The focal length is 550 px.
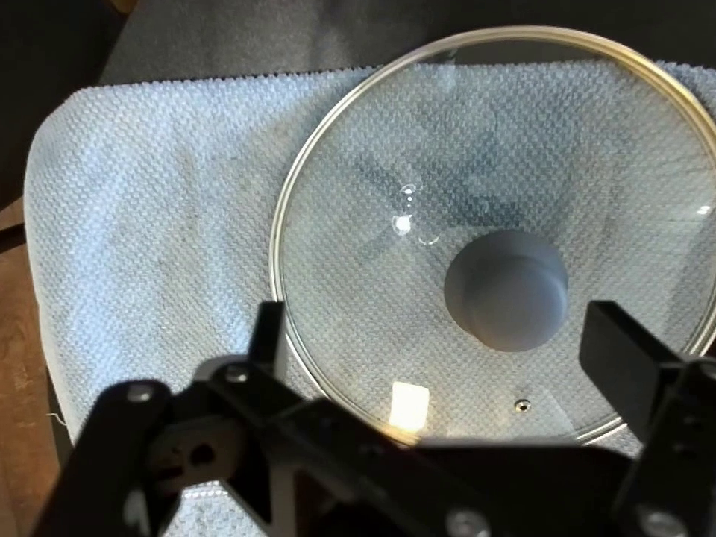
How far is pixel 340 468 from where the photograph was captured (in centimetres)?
8.2

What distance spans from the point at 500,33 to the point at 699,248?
166 mm

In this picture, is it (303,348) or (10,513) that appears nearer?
(303,348)

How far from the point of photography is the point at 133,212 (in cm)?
32.5

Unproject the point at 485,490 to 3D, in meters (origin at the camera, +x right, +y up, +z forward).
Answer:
(0.020, -0.035, 0.087)

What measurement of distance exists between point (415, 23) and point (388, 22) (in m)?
0.014

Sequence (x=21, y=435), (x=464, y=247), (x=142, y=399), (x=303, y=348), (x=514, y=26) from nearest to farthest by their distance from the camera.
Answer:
(x=142, y=399)
(x=514, y=26)
(x=464, y=247)
(x=303, y=348)
(x=21, y=435)

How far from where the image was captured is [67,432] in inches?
15.80

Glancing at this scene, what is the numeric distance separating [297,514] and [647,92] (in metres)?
0.285

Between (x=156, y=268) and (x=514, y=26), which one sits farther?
(x=156, y=268)

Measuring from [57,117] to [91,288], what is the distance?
0.105 meters

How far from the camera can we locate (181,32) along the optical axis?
11.49 inches

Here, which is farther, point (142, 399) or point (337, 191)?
point (337, 191)

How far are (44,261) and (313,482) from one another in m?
0.317

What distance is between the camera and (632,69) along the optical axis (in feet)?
0.944

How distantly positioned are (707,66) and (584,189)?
0.082 meters

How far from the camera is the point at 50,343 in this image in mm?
361

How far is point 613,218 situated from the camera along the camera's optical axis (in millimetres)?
314

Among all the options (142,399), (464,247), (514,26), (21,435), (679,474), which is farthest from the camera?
(21,435)

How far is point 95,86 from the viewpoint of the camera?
308 mm

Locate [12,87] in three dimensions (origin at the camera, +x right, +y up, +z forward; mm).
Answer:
(-416, 218, 642)

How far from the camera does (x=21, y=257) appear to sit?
120.3 cm

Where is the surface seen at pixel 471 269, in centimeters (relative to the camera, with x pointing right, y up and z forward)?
(5.8, -0.1, 28.4)
